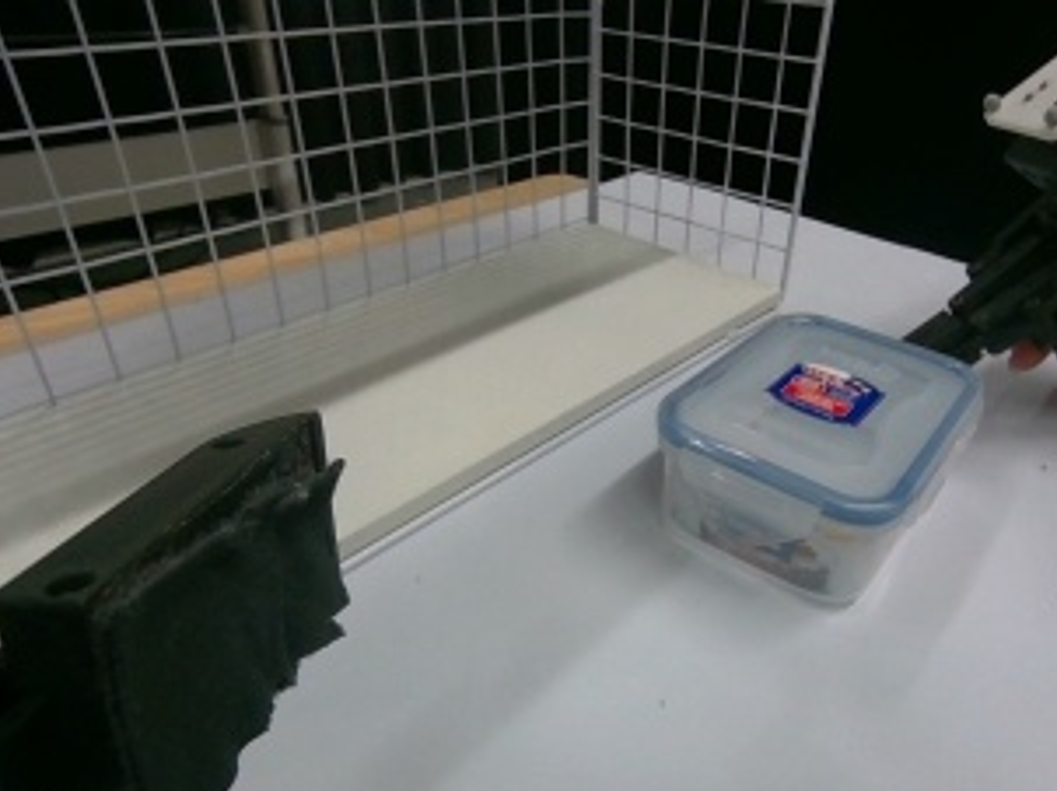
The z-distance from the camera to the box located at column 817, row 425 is 0.270m.
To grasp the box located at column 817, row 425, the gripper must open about 0.095m.
